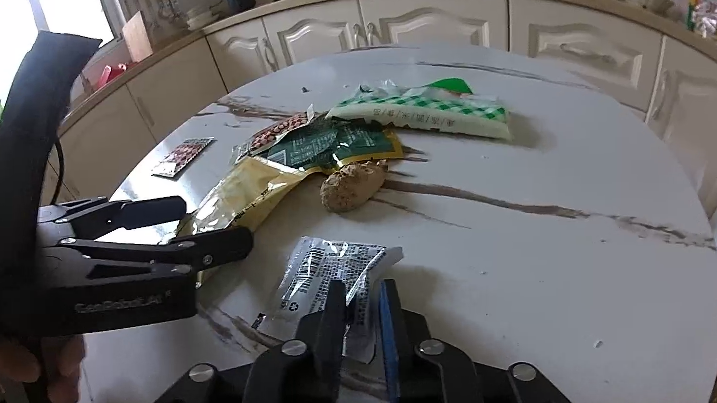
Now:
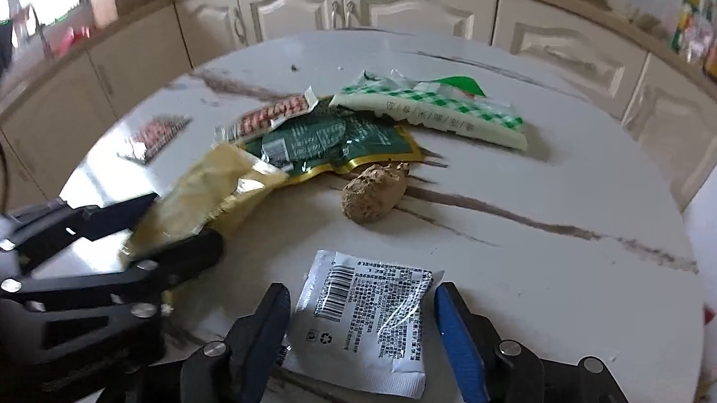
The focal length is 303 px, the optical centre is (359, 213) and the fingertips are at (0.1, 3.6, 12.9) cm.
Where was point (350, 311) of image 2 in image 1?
[317, 284]
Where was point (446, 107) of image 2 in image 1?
[427, 107]
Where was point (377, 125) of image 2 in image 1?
[367, 131]
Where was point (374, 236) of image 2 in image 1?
[351, 224]
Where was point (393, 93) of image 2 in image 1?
[381, 101]
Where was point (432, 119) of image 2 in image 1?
[415, 120]
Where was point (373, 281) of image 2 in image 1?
[337, 259]
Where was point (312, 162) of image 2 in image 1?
[306, 166]
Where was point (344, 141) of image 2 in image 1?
[334, 146]
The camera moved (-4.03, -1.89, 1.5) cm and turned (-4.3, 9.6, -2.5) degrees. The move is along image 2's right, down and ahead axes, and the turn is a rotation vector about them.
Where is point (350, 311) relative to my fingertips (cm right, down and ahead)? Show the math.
Match in image 1: (317, 284)
Lens distortion: small
Without the rotation = (317, 284) rotated by (4.3, -9.6, 2.5) degrees = (262, 260)
Shift in x = 262 − 350 = -88 px
Pixels from centre = 262 − 359 = -97 px
Depth = (focal length × move right − pixels from centre × move ahead) ÷ shift = (303 × (-4.03) − (-97) × 1.5) ÷ (-88) = (-1221.09 − (-145.5)) ÷ (-88) = -1075.59 ÷ (-88) = 12.2 cm
Right of the camera ≈ -0.4 cm
Down from the camera ≈ 4.1 cm
From the fingertips = (right, down, depth) − fingertips = (-0.4, 4.1, 12.2) − (0.1, 3.6, 12.9) = (-0.5, 0.5, -0.7) cm
Would the fingertips close on that exact spot? yes
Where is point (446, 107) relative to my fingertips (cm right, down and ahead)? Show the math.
Match in image 1: (427, 107)
Lens distortion: small
Without the rotation = (427, 107) rotated by (4.3, -9.6, 2.5) degrees = (381, 86)
Shift in x = 381 − 446 = -65 px
Pixels from centre = 381 − 359 = 22 px
Depth = (focal length × move right − pixels from centre × move ahead) ÷ shift = (303 × (-4.03) − 22 × 1.5) ÷ (-65) = (-1221.09 − 33) ÷ (-65) = -1254.09 ÷ (-65) = 19.3 cm
Right of the camera ≈ 6.0 cm
Down from the camera ≈ -7.3 cm
From the fingertips = (right, down, depth) − fingertips = (6.0, -7.3, 19.3) − (0.1, 3.6, 12.9) = (5.9, -10.9, 6.4) cm
Would the fingertips close on that exact spot? no
